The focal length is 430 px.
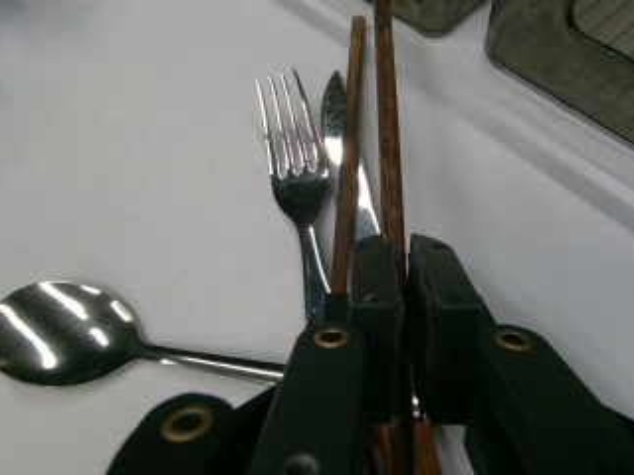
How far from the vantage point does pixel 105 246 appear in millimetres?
183

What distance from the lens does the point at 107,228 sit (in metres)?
0.19

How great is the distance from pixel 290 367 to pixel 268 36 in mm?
202

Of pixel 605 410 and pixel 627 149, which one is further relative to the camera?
pixel 627 149

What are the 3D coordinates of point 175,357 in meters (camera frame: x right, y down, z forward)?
(-0.047, 0.040, 0.149)

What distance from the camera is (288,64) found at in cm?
21.0

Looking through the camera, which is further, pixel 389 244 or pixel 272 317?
pixel 272 317

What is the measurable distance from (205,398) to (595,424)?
5.1cm

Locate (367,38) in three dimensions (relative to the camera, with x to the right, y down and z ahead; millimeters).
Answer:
(25, -97, 207)

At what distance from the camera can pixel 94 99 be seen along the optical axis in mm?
228

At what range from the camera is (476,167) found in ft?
0.53

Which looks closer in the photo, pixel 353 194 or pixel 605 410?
pixel 605 410

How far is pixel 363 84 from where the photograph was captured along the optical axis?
0.19 metres

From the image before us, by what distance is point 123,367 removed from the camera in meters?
0.16

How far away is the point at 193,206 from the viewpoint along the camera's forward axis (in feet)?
0.60

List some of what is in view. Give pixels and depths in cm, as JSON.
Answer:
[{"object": "spoon", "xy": [54, 331], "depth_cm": 15.4}, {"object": "fork", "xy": [294, 169], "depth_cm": 17.8}]

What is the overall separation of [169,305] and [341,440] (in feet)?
0.42
